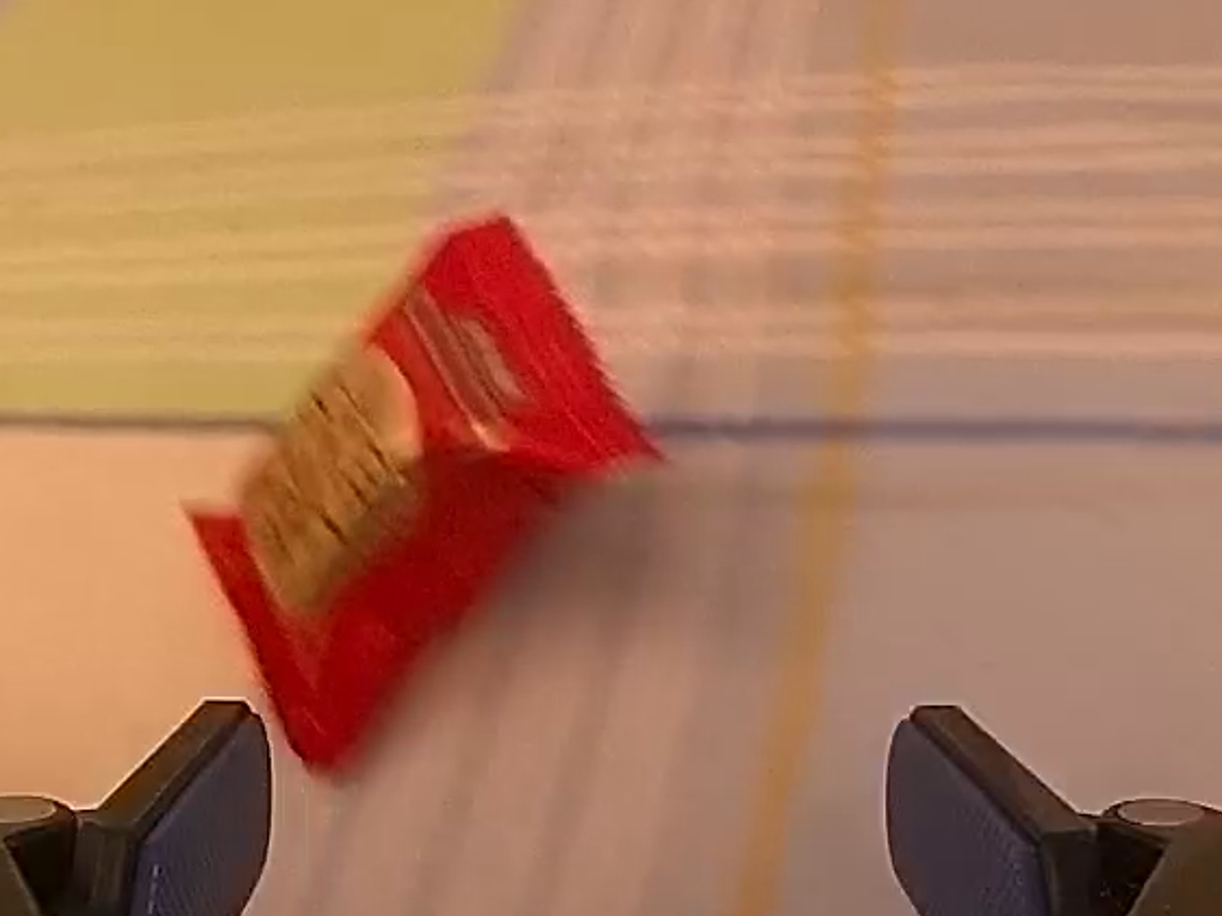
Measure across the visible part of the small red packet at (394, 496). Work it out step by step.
Real span ≈ 6.2 cm
Endpoints: (247, 638), (576, 323)
Span in pixels = √((576 − 247)² + (638 − 323)²) = 455 px
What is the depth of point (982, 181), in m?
0.256
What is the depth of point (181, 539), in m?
0.249
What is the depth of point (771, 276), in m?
0.254
